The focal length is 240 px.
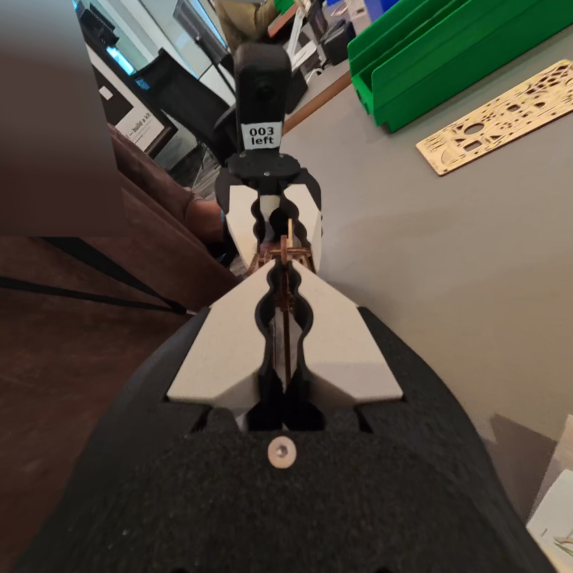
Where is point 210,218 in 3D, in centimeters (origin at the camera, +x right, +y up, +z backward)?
(-12.5, 11.3, -39.7)

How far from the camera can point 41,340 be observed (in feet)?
0.593

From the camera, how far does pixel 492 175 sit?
0.268 metres

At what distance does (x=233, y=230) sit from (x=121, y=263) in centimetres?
14.2

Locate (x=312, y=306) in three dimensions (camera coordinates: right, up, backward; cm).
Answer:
(1.0, -0.8, -9.6)

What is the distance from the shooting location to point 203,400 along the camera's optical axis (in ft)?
0.207

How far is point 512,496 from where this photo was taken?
150mm

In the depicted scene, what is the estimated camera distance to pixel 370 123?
18.35 inches

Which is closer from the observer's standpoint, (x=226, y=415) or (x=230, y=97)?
(x=226, y=415)

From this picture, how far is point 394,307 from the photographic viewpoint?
25.5 centimetres

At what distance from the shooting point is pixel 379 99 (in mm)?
364

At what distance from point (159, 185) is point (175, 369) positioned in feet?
1.261

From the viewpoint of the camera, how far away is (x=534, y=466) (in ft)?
0.496

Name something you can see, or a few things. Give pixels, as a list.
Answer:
- slim brown wooden strip (284, 297)

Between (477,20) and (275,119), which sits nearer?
(275,119)

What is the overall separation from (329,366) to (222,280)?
298 mm

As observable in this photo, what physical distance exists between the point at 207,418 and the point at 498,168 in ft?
1.209

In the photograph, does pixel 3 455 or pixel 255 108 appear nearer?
pixel 3 455
